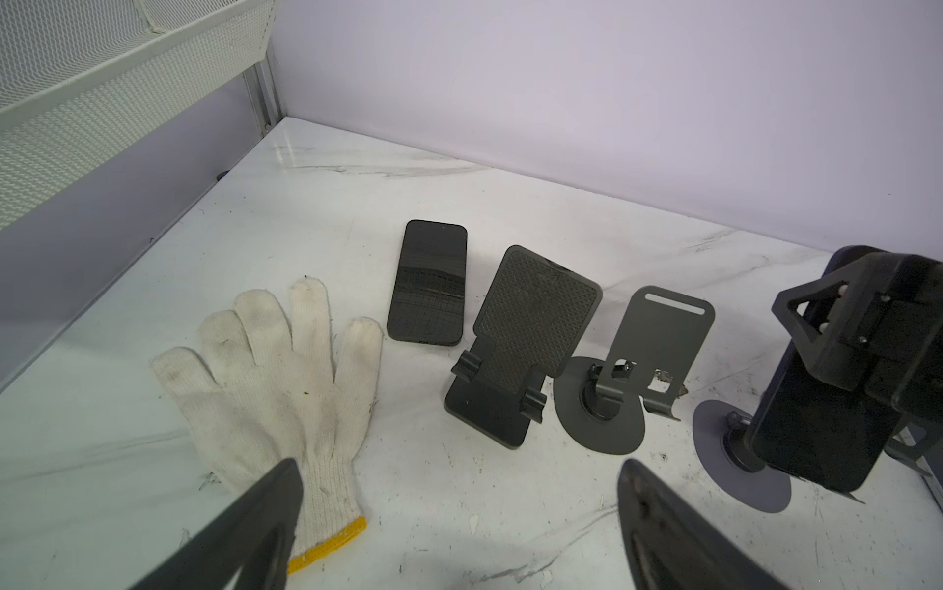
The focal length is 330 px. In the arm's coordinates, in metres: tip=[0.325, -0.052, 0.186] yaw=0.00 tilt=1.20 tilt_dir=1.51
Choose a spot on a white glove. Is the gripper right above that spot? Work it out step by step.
White glove: pixel (286, 377)
Spot straight below the gripper: (424, 549)
Gap right in the picture ~ -0.120 m
Gap up in the picture ~ 0.102 m
Picture right, in the arm's axes = (cos(yaw), sin(yaw)) = (cos(0.00), sin(0.00)) = (1.000, 0.000)
Picture up, in the arm's axes = (-sin(yaw), cos(yaw)) = (0.000, 1.000)
Move = gap right * picture right + gap up * picture up = -0.120 * (1.000, 0.000) + 0.102 * (0.000, 1.000) = (-0.120, 0.102) m
New position = tip + move = (0.325, -0.052) + (-0.120, 0.102) = (0.205, 0.050) m
Distance to move = sqrt((-0.120)**2 + 0.102**2) = 0.157 m
Lined up (within 0.02 m)? 0.157 >= 0.02, so no
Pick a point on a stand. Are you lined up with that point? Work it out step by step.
Stand: pixel (735, 475)
Spot straight below the gripper: (424, 549)
Gap right in the picture ~ 0.259 m
Gap up in the picture ~ 0.051 m
Picture right, in the arm's axes = (cos(yaw), sin(yaw)) = (cos(0.00), sin(0.00)) = (1.000, 0.000)
Picture up, in the arm's axes = (-sin(yaw), cos(yaw)) = (0.000, 1.000)
Move = gap right * picture right + gap up * picture up = 0.259 * (1.000, 0.000) + 0.051 * (0.000, 1.000) = (0.259, 0.051) m
New position = tip + move = (0.325, -0.052) + (0.259, 0.051) = (0.584, -0.001) m
Distance to move = sqrt(0.259**2 + 0.051**2) = 0.264 m
Lined up (within 0.02 m)? 0.264 >= 0.02, so no
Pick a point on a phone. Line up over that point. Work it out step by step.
Phone: pixel (816, 443)
Spot straight below the gripper: (424, 549)
Gap right in the picture ~ 0.261 m
Gap up in the picture ~ 0.053 m
Picture right, in the arm's axes = (cos(yaw), sin(yaw)) = (cos(0.00), sin(0.00)) = (1.000, 0.000)
Picture up, in the arm's axes = (-sin(yaw), cos(yaw)) = (0.000, 1.000)
Move = gap right * picture right + gap up * picture up = 0.261 * (1.000, 0.000) + 0.053 * (0.000, 1.000) = (0.261, 0.053) m
New position = tip + move = (0.325, -0.052) + (0.261, 0.053) = (0.586, 0.001) m
Distance to move = sqrt(0.261**2 + 0.053**2) = 0.266 m
Lined up before the move (within 0.02 m)? 0.266 >= 0.02, so no
